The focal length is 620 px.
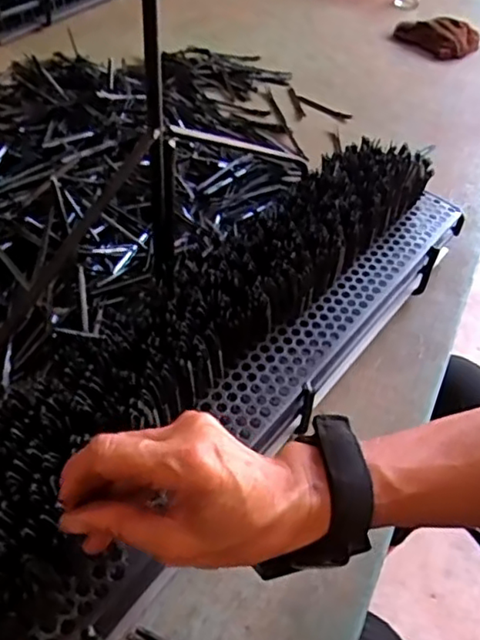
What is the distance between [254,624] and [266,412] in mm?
137

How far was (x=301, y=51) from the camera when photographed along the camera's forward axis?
93.7 centimetres

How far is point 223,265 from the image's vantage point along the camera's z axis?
1.570 feet

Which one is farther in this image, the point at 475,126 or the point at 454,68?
the point at 454,68

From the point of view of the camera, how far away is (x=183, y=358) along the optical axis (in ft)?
1.367

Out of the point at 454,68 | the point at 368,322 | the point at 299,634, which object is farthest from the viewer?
the point at 454,68

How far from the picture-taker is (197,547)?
0.298 m

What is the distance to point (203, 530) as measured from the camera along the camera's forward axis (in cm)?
29.4

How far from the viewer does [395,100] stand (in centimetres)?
87.8

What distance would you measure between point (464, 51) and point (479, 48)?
72mm

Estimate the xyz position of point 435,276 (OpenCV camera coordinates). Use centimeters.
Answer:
(21.4, -4.8, 65.9)

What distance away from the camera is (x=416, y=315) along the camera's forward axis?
608mm

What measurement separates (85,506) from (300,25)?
91.2 cm

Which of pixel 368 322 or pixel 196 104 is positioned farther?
pixel 196 104

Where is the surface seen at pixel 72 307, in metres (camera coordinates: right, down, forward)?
(-0.146, -0.012, 0.553)

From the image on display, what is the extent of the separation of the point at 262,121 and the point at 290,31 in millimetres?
263

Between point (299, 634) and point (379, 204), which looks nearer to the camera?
point (299, 634)

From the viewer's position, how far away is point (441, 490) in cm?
33.6

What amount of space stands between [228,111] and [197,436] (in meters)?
0.625

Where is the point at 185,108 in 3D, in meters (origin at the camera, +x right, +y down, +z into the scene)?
(-0.071, -0.275, 0.794)

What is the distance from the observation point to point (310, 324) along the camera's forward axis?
0.506 m

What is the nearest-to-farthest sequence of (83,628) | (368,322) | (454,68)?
(83,628) < (368,322) < (454,68)

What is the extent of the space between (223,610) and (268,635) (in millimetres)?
34
